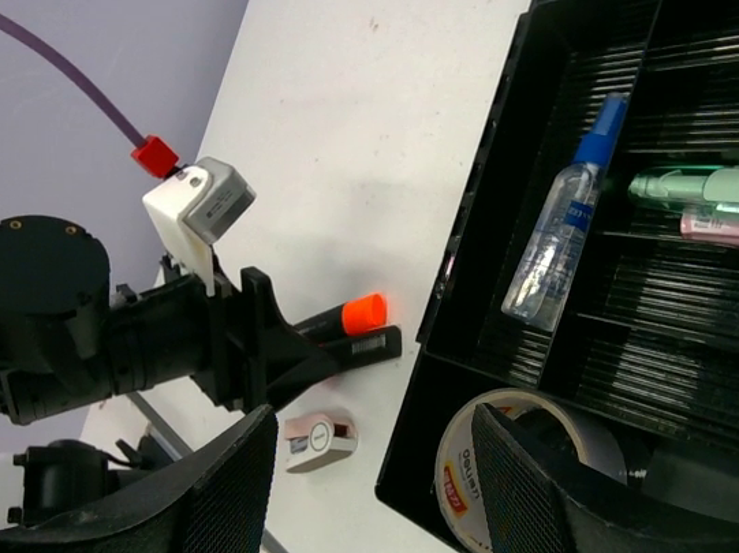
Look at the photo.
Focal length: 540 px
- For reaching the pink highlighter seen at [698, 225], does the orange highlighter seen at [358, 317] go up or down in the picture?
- Up.
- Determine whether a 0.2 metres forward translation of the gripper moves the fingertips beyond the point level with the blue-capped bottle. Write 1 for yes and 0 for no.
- 1
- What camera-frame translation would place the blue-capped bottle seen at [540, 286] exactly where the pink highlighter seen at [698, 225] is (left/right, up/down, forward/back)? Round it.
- Right 0.06 metres, up 0.02 metres, back 0.04 metres.
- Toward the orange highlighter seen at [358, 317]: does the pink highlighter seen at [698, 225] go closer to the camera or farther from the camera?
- Farther.
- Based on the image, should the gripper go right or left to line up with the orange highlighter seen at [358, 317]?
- Left.
